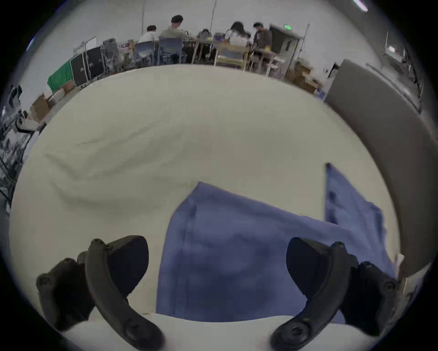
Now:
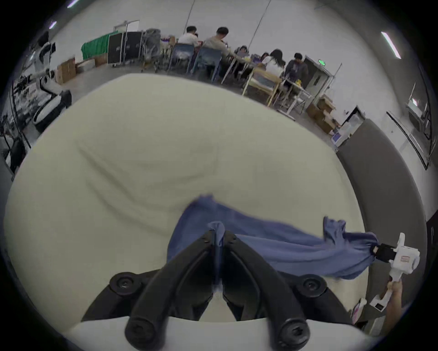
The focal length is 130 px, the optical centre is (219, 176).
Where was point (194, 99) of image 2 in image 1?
[149, 78]
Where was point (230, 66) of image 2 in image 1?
[194, 51]
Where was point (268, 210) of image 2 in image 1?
[250, 156]
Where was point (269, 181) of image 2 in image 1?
[244, 123]
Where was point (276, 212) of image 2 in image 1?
[265, 157]
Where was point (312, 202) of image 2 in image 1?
[314, 142]
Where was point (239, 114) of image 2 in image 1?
[199, 76]
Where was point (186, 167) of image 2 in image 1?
[128, 133]
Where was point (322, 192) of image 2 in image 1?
[323, 133]
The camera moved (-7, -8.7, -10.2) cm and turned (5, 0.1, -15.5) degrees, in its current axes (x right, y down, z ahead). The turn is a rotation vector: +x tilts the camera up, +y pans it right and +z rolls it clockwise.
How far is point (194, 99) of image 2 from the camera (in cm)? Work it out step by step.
Same point in image 1: (149, 78)
Lens distortion: too large to triangulate
Depth by eye ≈ 55.6 cm
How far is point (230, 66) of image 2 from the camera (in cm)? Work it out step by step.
Same point in image 1: (194, 51)
Lens distortion: too large to triangulate
Depth by eye ≈ 217.1 cm
